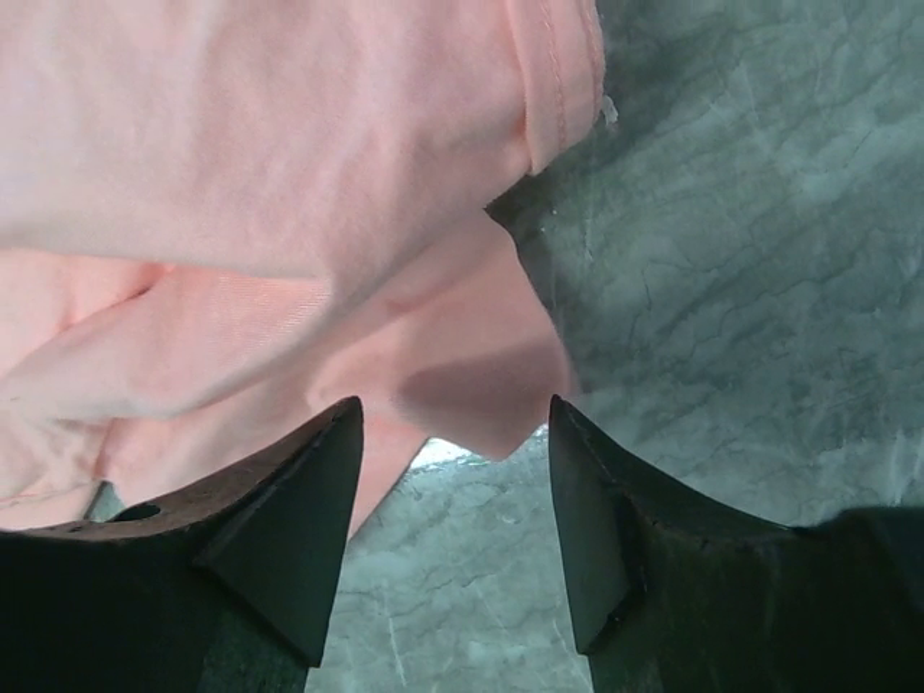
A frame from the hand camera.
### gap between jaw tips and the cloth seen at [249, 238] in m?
roughly 0.065 metres

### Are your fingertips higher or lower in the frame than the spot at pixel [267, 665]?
higher

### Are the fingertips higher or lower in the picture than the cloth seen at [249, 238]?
lower

